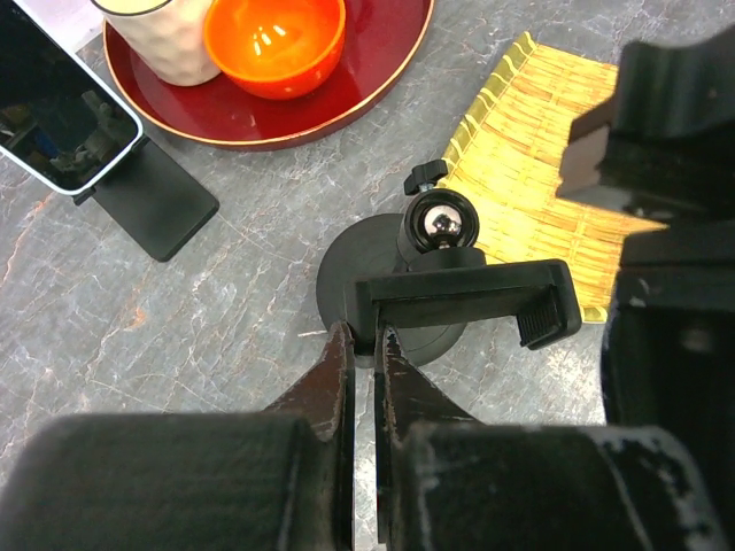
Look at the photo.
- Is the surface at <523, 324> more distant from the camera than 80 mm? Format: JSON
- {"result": true}
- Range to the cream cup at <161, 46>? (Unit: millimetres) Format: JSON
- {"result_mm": 351}
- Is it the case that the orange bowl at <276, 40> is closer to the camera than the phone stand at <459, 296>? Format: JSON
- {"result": false}
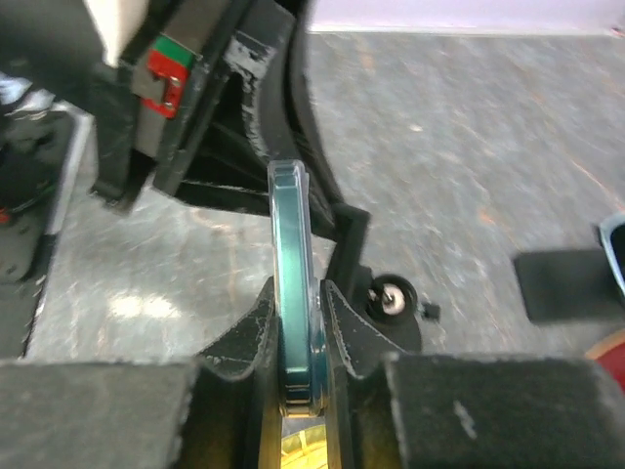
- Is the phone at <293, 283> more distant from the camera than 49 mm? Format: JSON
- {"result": true}
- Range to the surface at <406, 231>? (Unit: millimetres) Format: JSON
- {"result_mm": 387}
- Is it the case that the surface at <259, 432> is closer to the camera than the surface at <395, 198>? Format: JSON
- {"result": true}
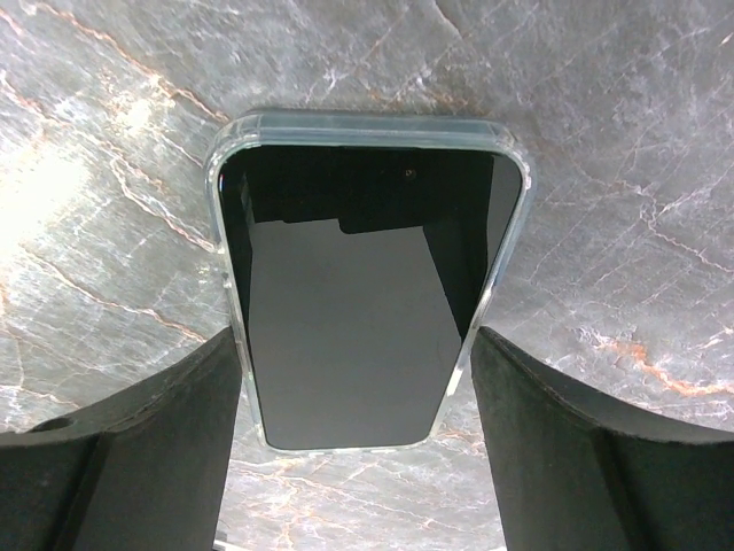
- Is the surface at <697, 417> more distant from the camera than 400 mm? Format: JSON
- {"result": false}
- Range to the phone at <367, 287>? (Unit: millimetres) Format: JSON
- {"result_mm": 128}
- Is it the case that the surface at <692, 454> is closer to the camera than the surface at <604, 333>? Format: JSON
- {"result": true}
